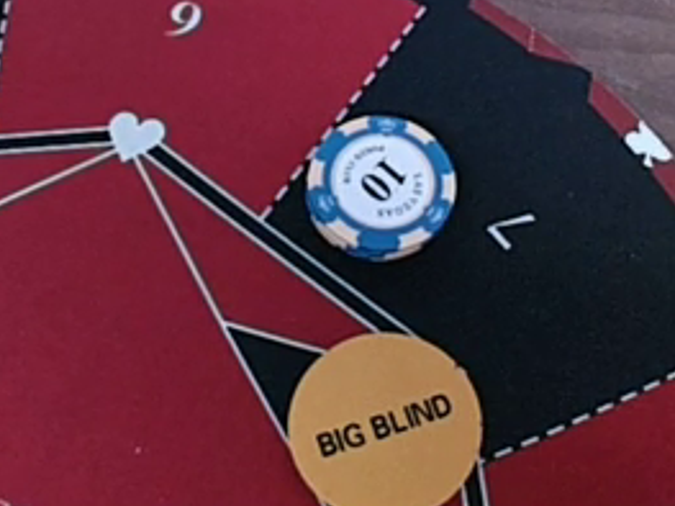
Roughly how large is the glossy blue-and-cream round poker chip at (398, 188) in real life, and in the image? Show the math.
True size ~ 4.0 cm
Opposite edges: (306, 188), (455, 188)
Apparent size = 455 - 306 = 149 px
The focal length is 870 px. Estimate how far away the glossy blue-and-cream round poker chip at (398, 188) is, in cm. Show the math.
Depth = focal length * true size / apparent size = 870 * 4.0 / 149 = 23.4 cm
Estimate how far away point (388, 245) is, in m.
0.224
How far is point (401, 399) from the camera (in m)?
0.210
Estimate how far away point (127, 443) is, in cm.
20.7
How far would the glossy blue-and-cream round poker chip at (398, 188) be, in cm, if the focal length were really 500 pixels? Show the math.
Depth = focal length * true size / apparent size = 500 * 4.0 / 149 = 13.4 cm
